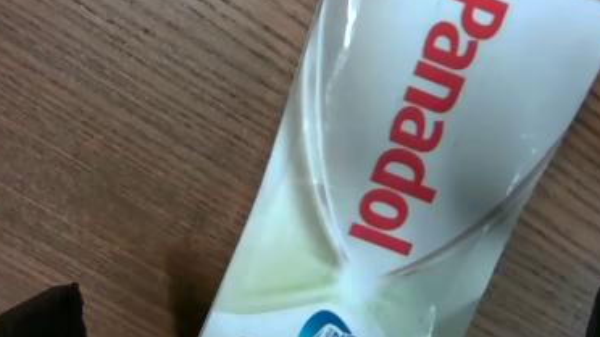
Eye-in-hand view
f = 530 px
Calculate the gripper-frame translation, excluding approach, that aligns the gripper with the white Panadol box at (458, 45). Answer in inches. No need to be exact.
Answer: 1 inch to the right; 2 inches up.
